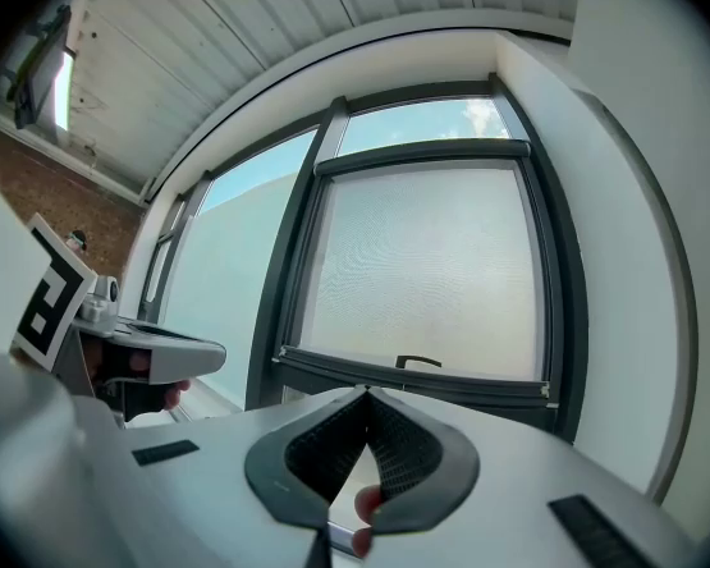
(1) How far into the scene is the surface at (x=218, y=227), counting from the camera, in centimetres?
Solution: ~120.0 cm
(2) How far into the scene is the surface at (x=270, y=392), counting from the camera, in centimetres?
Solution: ~60.0 cm
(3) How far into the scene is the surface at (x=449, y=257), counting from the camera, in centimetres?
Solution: ~55.5 cm
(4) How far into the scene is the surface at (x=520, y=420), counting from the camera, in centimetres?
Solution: ~30.5 cm
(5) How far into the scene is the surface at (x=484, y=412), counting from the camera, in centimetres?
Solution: ~34.9 cm
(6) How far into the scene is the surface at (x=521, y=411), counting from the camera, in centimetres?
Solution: ~31.0 cm
